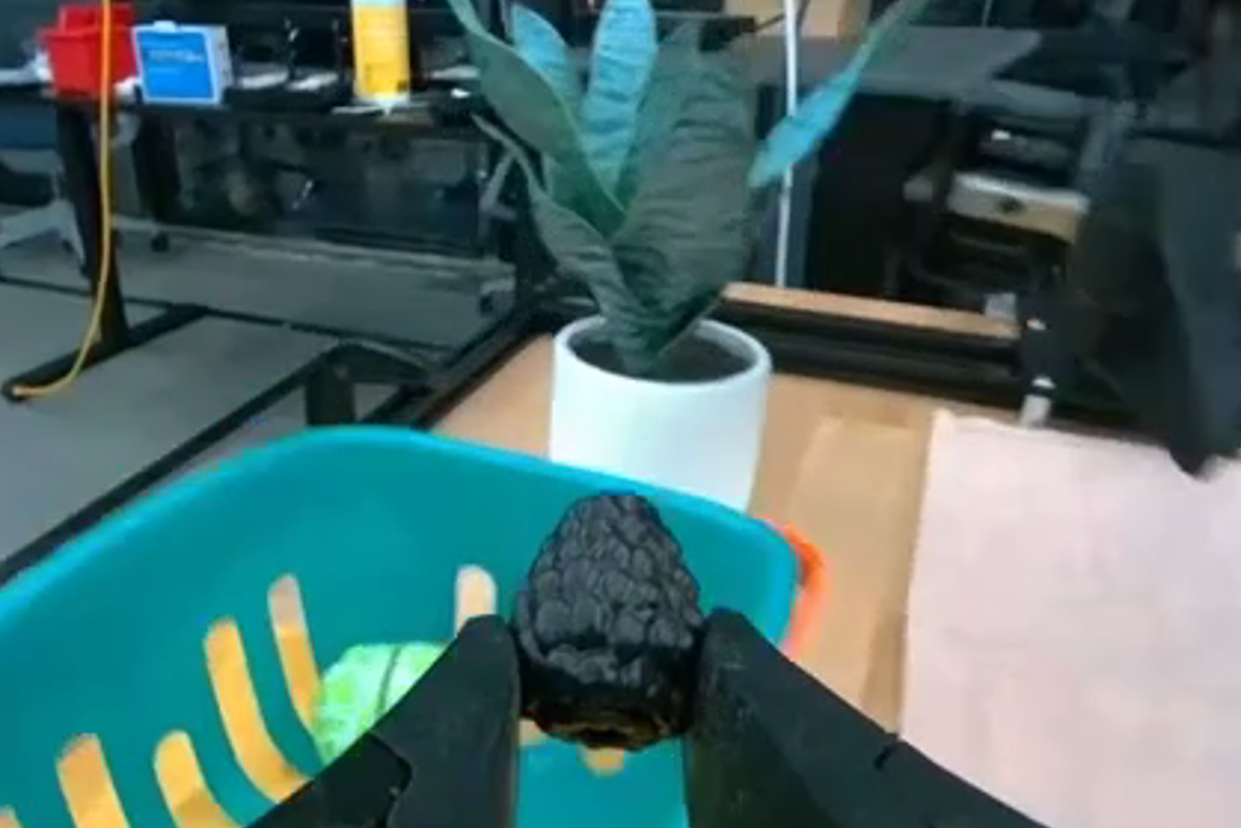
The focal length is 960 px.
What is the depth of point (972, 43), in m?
1.009
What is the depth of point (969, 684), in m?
0.343
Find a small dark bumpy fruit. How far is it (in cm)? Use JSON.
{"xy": [607, 621], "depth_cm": 9.5}
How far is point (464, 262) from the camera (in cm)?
353.9
